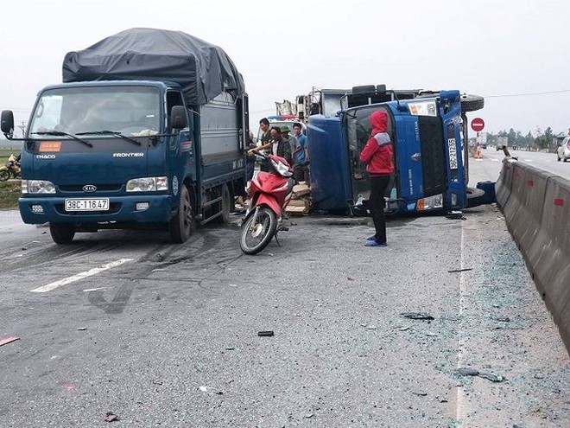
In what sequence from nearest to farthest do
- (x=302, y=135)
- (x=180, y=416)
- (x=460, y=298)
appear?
(x=180, y=416) → (x=460, y=298) → (x=302, y=135)

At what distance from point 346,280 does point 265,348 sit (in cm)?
261

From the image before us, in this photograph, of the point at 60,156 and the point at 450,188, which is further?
the point at 450,188

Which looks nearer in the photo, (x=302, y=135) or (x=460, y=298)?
(x=460, y=298)

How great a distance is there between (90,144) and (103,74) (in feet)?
6.00

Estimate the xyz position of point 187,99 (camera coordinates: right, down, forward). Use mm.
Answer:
(-1477, -1733, 11125)

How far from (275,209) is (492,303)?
4085 millimetres

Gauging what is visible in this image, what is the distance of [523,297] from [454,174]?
7534mm

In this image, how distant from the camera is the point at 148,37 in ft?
39.0

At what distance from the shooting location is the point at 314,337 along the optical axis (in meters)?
5.39

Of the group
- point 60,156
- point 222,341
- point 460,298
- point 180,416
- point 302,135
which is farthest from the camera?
point 302,135

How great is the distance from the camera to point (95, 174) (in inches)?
382

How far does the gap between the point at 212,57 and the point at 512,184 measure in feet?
18.5

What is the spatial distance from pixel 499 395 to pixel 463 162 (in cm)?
1035

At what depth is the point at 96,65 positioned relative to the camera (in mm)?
11109

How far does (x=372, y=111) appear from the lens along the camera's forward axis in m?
13.5

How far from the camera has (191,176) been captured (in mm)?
11023

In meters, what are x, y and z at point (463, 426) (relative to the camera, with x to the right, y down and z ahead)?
(0.91, 1.08, 3.72)

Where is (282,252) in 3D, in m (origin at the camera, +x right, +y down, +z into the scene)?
(-0.03, 0.51, 9.86)

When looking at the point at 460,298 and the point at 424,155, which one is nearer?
the point at 460,298

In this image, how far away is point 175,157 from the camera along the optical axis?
10.2m

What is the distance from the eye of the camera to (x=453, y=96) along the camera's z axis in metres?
14.0

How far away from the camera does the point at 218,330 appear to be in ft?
18.4
